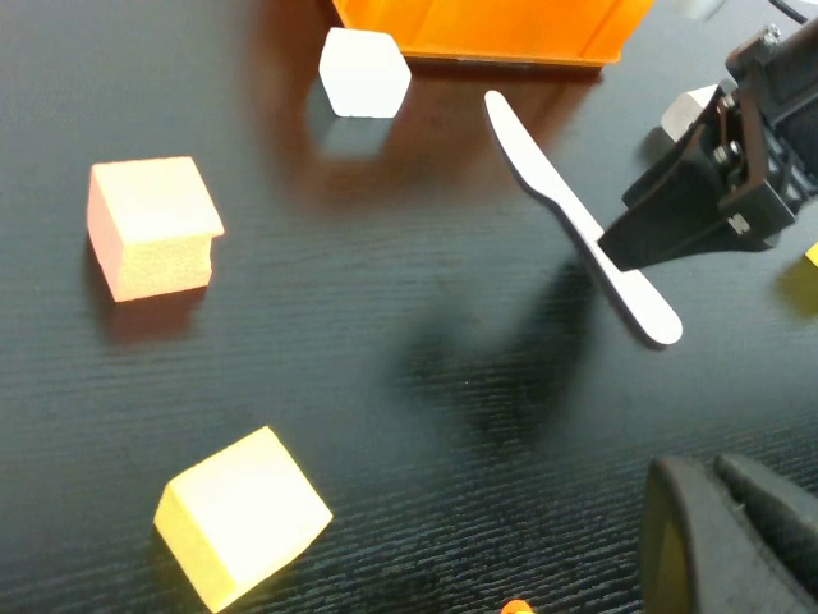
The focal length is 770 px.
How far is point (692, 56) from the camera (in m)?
0.60
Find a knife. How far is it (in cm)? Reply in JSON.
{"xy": [655, 316], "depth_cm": 40.4}
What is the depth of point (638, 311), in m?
0.40
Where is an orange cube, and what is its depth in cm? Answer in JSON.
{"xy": [155, 223], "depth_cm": 27.9}
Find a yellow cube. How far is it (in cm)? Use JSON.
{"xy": [243, 512], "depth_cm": 23.1}
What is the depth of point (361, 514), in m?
0.28
